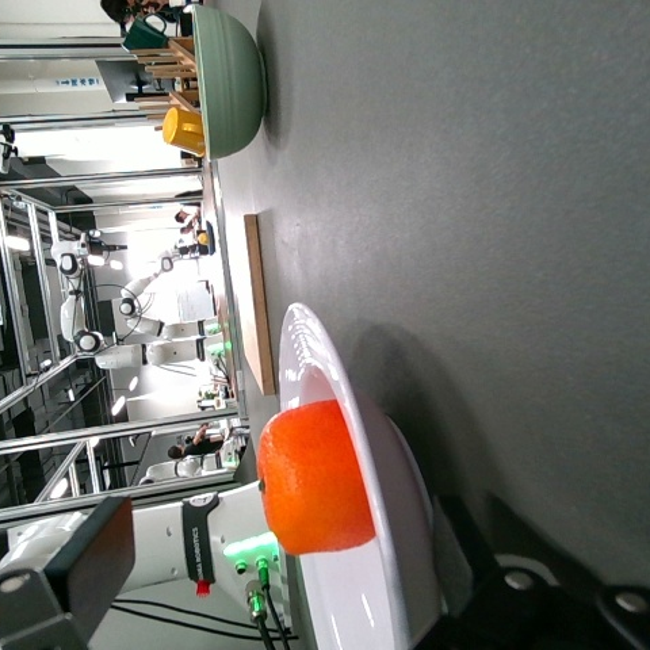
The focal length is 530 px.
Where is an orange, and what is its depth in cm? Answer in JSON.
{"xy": [314, 500], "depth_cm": 19.8}
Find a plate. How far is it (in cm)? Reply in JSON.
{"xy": [373, 592], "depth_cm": 24.8}
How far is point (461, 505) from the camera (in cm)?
13.6
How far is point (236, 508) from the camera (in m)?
0.77
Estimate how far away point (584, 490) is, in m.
0.11
